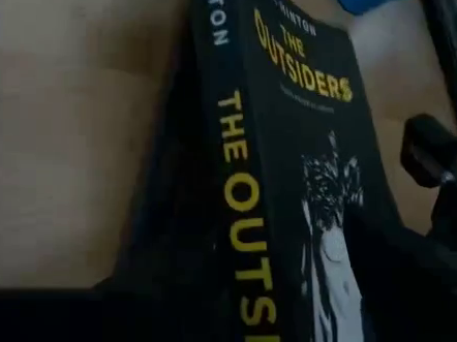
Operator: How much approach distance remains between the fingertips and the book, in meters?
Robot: 0.013 m
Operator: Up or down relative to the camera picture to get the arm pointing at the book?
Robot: Up
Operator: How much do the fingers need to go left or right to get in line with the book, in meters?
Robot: Left 0.010 m
